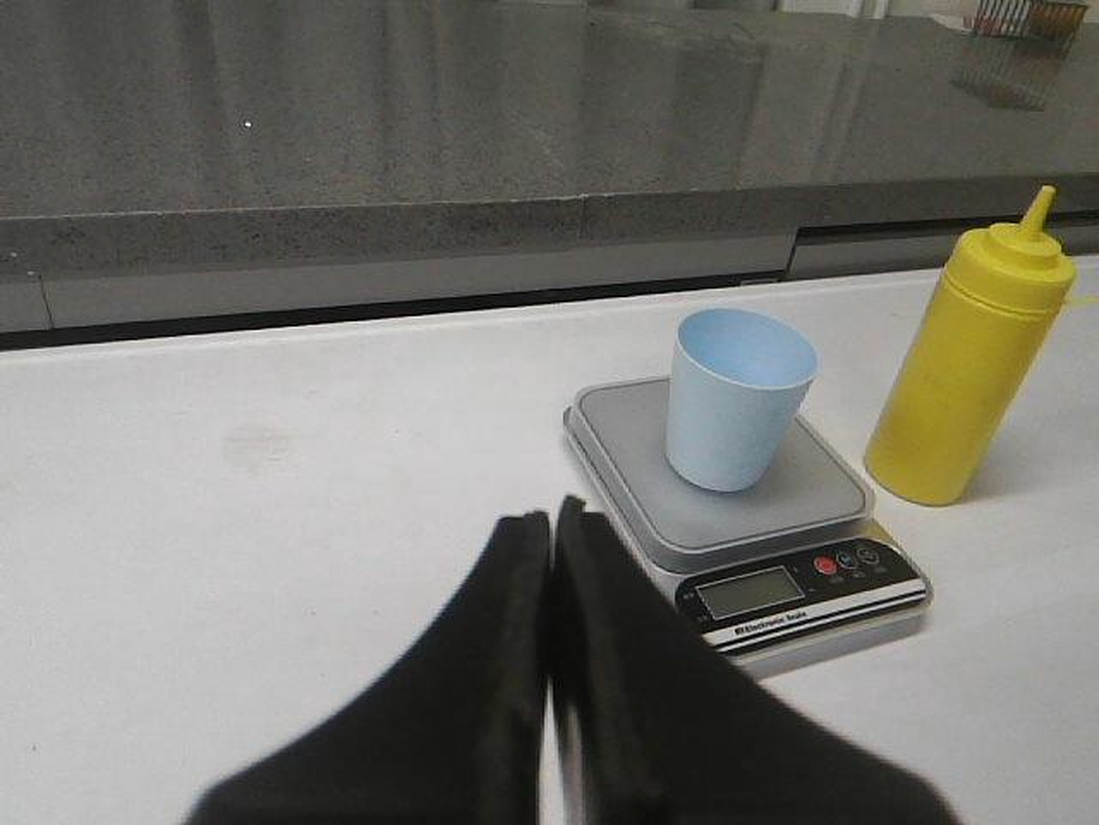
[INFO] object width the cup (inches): 2.6
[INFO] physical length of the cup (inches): 3.9
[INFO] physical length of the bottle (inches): 7.9
